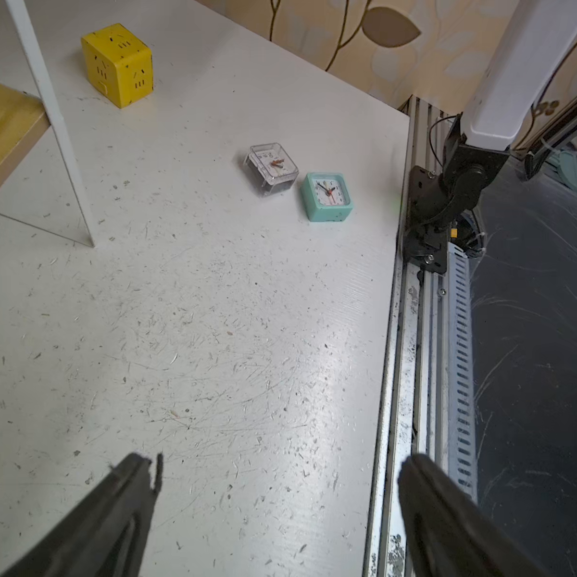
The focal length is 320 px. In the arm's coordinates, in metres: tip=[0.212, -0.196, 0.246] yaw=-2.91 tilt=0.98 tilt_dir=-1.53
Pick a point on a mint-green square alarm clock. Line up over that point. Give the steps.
Mint-green square alarm clock: pixel (325, 195)
Where the gripper would land: (209, 469)
Gap right in the image ≈ 0.127 m
Gap up in the image ≈ 0.315 m
Image right, in the arm's axes = (cos(yaw), sin(yaw)) = (cos(-2.91), sin(-2.91)) = (-0.973, -0.230)
Image up, in the arm's axes = (-sin(yaw), cos(yaw)) = (0.230, -0.973)
Move = gap right * image right + gap up * image up = 0.127 * (-0.973, -0.230) + 0.315 * (0.230, -0.973) = (-0.051, -0.336) m
Goal = tip + move = (0.212, -0.196) + (-0.051, -0.336) = (0.161, -0.532) m
Distance to move = sqrt((-0.051)^2 + (-0.336)^2) = 0.340 m
Already lined up (within 0.02 m)? 0.340 >= 0.02, so no
